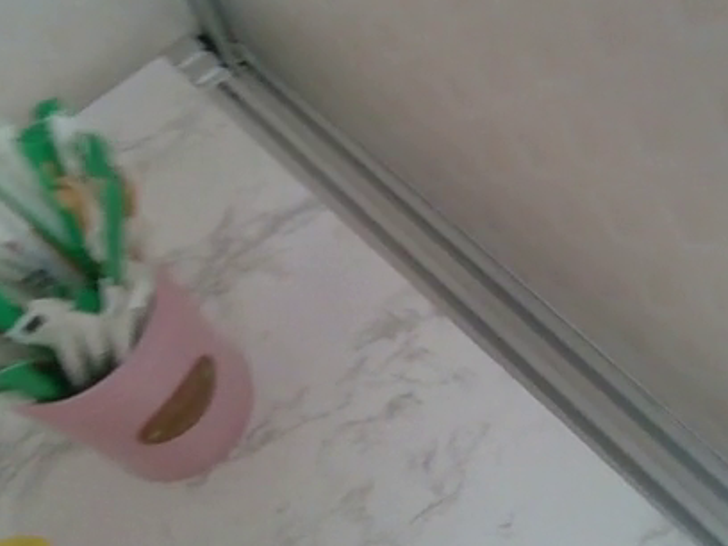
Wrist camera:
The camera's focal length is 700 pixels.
What's the depth of the point at x=172, y=370 in this frame?
Options: 9.2 centimeters | 36.6 centimeters | 73.0 centimeters | 18.3 centimeters
36.6 centimeters
Is the point at x=700, y=479 set back farther from the camera than the point at x=313, y=314?
Options: Yes | No
No
Has the point at x=99, y=441 got more than 75 centimeters of space between it and the camera?
Options: No | Yes
No
Which is nearest the camera out of the point at x=168, y=36 and the point at x=561, y=247?
Options: the point at x=561, y=247 | the point at x=168, y=36
the point at x=561, y=247
What distance is the point at x=432, y=107 from the camera at?
Options: 46.7 centimeters | 30.9 centimeters
46.7 centimeters
What's the length of the vector from the point at x=168, y=36 to the point at x=99, y=441?
Options: 137.5 centimeters | 246.0 centimeters | 76.9 centimeters | 43.0 centimeters
43.0 centimeters
